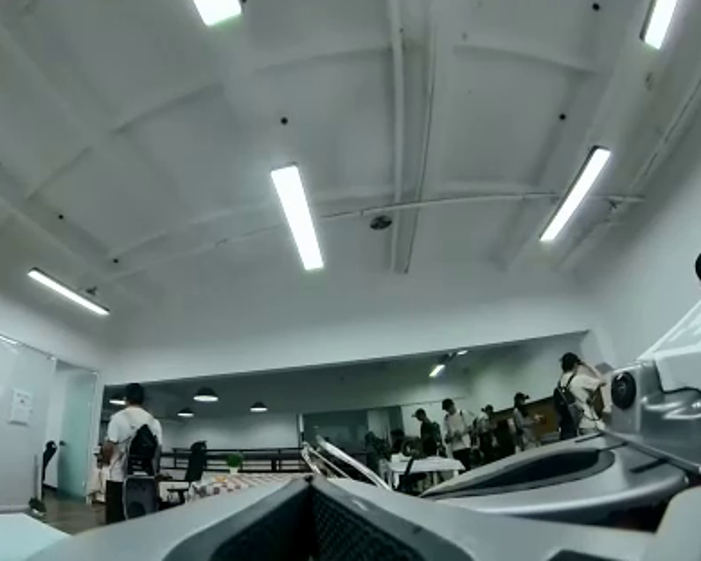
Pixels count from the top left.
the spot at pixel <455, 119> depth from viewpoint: 7.5 feet.
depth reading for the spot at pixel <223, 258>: 11.7 feet.
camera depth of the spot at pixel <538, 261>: 12.9 feet.
